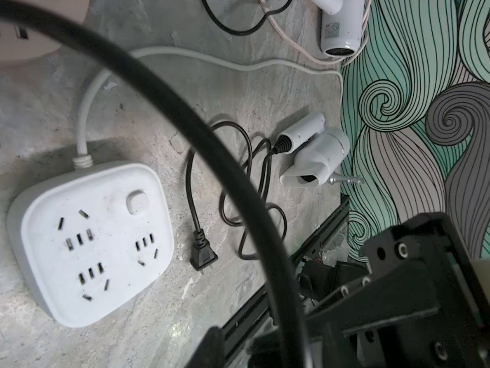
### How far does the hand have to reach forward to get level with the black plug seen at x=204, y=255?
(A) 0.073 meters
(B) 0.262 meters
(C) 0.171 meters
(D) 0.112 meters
C

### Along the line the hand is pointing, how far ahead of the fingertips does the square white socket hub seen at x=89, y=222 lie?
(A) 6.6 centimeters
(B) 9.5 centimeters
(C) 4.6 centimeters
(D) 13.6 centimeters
B

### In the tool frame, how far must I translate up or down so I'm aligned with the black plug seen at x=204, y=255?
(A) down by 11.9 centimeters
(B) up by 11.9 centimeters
A

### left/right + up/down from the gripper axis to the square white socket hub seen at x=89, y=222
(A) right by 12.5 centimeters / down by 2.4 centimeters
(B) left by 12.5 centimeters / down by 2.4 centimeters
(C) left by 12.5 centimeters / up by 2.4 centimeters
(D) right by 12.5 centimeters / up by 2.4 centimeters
B

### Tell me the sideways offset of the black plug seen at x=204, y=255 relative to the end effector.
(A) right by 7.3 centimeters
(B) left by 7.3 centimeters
B

